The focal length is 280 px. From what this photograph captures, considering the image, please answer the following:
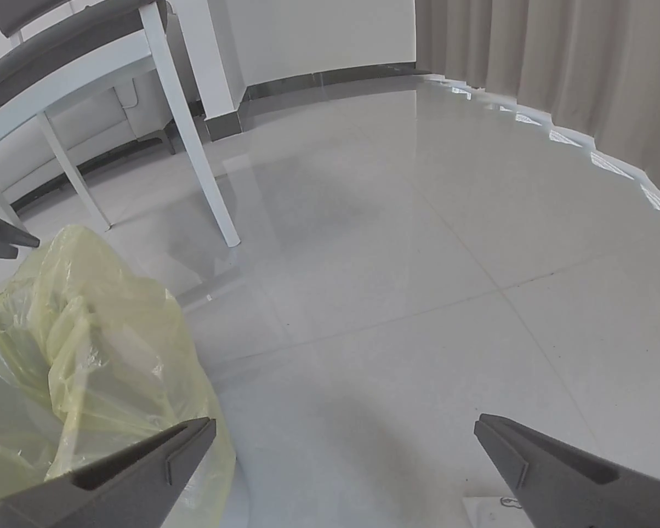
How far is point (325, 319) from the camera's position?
386 millimetres

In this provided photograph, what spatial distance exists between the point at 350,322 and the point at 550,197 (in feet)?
1.783

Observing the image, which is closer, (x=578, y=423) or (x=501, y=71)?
(x=578, y=423)

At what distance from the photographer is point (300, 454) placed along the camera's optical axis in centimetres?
26.1

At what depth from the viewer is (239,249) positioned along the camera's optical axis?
532 mm

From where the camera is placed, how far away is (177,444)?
6.7 centimetres

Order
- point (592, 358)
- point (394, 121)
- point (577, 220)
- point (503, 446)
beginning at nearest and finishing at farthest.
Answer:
point (503, 446) < point (592, 358) < point (577, 220) < point (394, 121)

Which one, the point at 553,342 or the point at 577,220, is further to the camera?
the point at 577,220

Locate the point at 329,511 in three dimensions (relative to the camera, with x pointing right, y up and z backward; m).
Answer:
(-0.003, -0.238, -0.216)

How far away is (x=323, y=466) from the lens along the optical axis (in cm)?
24.9

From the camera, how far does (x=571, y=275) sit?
36.9 centimetres

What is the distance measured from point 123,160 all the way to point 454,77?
1.846 m

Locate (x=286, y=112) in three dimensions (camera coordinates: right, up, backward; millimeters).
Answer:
(-211, 723, -1265)

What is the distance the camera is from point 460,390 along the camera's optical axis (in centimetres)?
28.4

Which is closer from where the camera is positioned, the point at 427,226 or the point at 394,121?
the point at 427,226

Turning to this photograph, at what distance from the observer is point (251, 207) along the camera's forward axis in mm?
643

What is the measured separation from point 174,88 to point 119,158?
4.179 ft

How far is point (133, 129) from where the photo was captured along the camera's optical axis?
0.950 m

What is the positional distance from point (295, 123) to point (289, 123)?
1.15 inches

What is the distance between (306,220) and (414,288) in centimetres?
26.7

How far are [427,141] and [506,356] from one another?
708 mm

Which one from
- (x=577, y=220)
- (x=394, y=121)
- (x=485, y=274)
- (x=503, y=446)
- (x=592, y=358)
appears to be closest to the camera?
(x=503, y=446)

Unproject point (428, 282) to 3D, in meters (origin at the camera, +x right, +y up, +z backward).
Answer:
(0.147, -0.026, -0.407)
